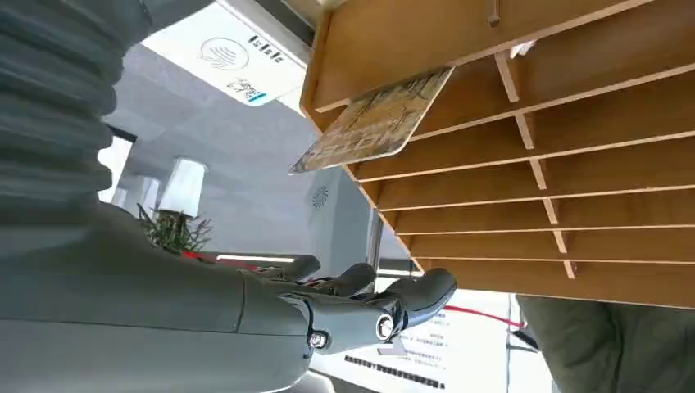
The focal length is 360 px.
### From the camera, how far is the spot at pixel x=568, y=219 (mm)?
179

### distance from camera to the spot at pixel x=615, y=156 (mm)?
155

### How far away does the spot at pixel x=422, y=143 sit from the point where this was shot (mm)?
194

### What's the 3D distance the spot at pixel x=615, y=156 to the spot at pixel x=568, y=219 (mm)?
38

